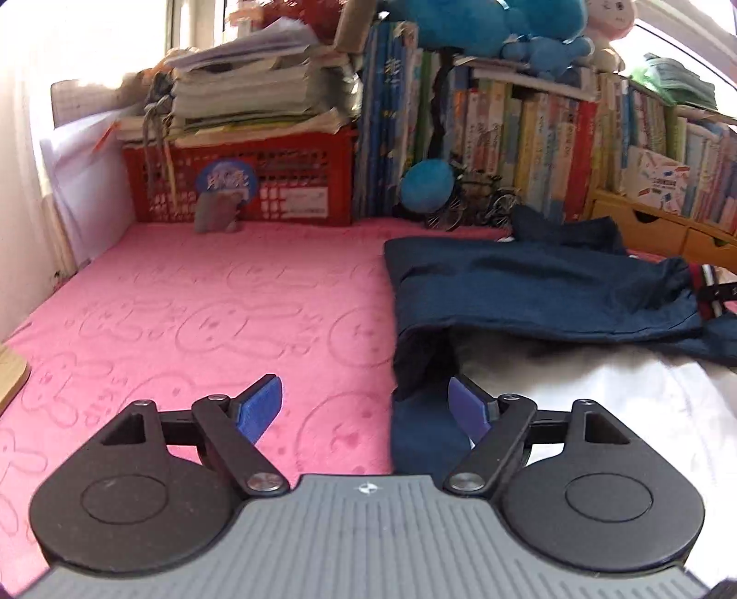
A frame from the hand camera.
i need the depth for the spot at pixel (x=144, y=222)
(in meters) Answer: It's roughly 0.480 m from the lens.
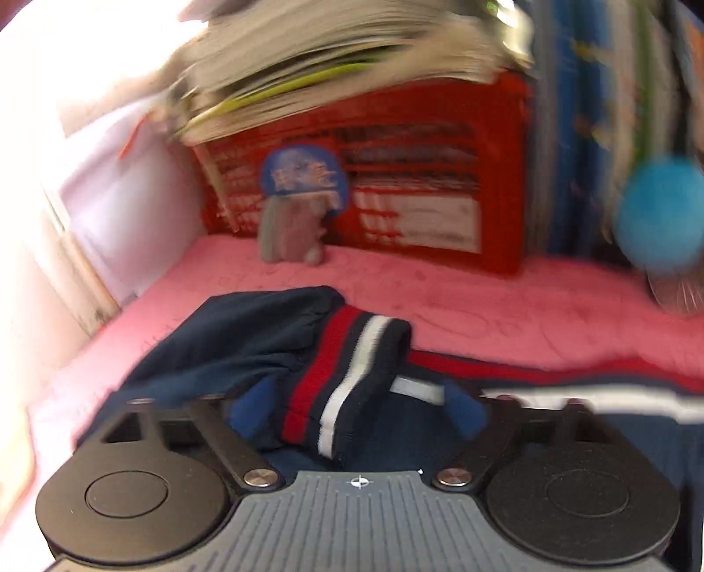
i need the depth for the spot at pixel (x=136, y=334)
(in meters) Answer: It's roughly 0.263 m from the lens.
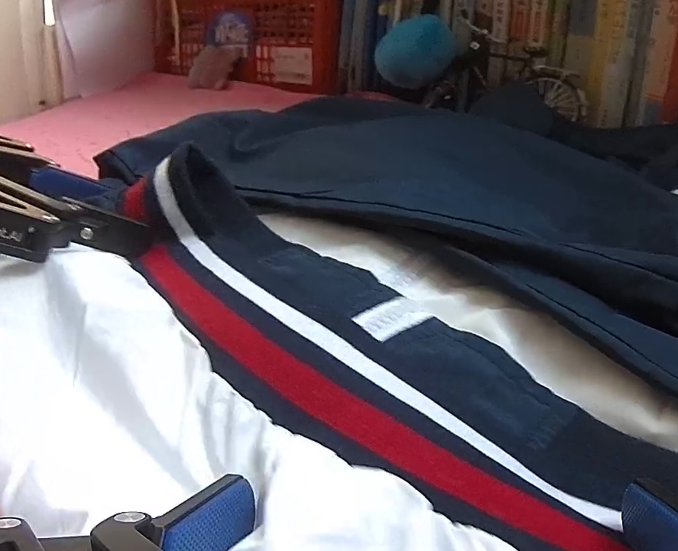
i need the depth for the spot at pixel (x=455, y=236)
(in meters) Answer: It's roughly 0.241 m from the lens.
